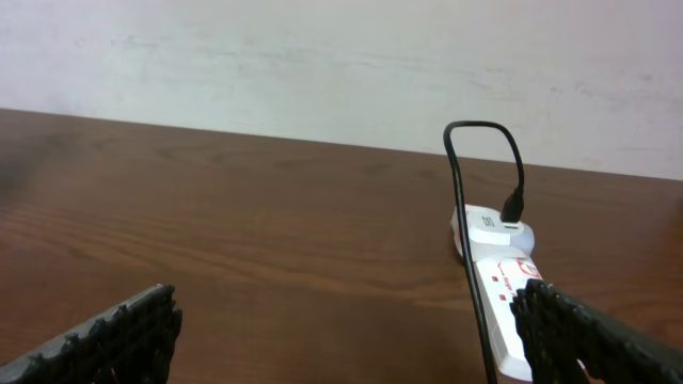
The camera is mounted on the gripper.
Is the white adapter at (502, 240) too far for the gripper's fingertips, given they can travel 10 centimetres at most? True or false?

True.

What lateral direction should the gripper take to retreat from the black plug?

Left.

